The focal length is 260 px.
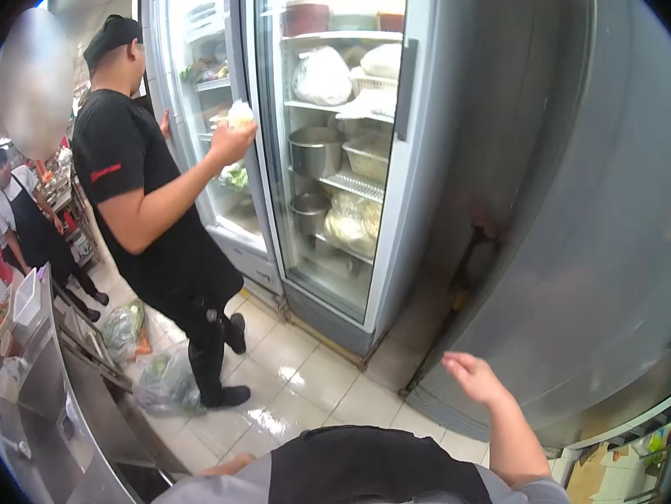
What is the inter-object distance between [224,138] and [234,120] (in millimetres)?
67

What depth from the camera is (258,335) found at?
1.564 meters

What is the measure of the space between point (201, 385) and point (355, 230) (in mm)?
1039

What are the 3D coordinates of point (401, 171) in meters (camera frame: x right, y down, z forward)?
(0.148, -0.182, 0.553)

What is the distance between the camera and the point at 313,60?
610mm

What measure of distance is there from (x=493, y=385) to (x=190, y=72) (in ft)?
5.100

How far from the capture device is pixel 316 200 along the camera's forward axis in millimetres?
1046

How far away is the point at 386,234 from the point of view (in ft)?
2.294

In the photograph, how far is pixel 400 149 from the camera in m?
0.517

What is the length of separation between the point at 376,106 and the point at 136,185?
61.0 centimetres

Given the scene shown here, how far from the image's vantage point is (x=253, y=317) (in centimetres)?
158.3

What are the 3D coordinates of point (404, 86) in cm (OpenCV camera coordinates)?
(13.1, -32.3, 41.5)

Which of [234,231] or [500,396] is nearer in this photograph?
[500,396]

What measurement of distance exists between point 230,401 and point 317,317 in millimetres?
713

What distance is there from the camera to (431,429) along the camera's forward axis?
3.464ft

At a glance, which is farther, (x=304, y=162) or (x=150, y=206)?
(x=304, y=162)

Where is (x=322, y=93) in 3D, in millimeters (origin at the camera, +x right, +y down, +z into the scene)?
(-40, -451, 637)

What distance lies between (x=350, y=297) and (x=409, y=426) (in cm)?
77.2

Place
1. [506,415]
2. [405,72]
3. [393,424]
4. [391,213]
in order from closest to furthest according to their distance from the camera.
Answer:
[506,415] → [405,72] → [391,213] → [393,424]

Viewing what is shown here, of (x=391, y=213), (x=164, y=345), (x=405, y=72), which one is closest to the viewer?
(x=405, y=72)

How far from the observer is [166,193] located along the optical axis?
42.4cm

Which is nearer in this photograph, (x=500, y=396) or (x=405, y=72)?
(x=500, y=396)

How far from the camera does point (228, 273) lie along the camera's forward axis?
831mm
